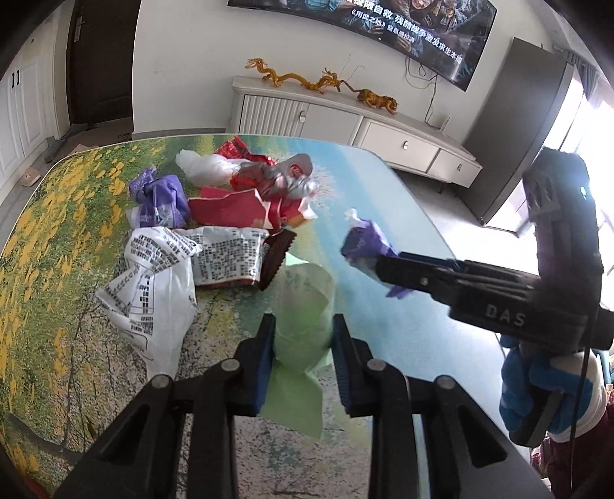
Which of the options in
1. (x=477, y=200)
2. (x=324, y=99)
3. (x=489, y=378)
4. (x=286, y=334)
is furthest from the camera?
(x=477, y=200)

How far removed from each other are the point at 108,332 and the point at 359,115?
47.92 inches

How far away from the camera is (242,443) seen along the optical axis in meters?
0.10

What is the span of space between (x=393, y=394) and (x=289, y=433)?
0.297 ft

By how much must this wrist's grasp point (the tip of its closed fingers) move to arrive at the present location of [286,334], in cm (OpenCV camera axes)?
(-0.7, -0.2, -3.3)

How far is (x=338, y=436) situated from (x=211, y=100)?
1.39 metres

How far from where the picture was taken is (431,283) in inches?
4.92

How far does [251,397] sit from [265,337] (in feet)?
0.10

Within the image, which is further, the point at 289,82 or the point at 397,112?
the point at 397,112

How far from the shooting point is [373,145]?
1149 mm

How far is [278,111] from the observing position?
89.0cm

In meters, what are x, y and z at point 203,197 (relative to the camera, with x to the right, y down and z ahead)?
(-0.081, -0.049, 0.174)

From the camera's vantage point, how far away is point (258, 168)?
172 millimetres

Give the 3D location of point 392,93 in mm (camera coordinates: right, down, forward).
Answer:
(557, -1037, 1138)

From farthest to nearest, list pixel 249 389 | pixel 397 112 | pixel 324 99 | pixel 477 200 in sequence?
pixel 477 200, pixel 397 112, pixel 324 99, pixel 249 389

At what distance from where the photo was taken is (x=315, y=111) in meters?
0.93

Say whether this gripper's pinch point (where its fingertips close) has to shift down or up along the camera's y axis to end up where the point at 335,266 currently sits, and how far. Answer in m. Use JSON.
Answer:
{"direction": "up", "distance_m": 0.028}

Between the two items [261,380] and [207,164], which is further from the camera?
[207,164]

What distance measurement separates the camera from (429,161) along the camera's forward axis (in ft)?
4.25

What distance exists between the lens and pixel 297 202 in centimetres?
18.7

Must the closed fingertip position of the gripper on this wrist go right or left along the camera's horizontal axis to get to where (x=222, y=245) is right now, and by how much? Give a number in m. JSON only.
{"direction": "left", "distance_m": 0.052}

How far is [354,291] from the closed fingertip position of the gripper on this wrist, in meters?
0.07

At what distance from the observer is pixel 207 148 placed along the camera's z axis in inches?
10.75

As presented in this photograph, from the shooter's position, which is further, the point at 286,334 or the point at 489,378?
the point at 489,378

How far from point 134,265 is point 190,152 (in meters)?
0.18

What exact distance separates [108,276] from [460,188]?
7.324ft

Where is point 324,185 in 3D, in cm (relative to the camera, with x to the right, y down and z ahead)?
(2.5, -8.9, 27.7)
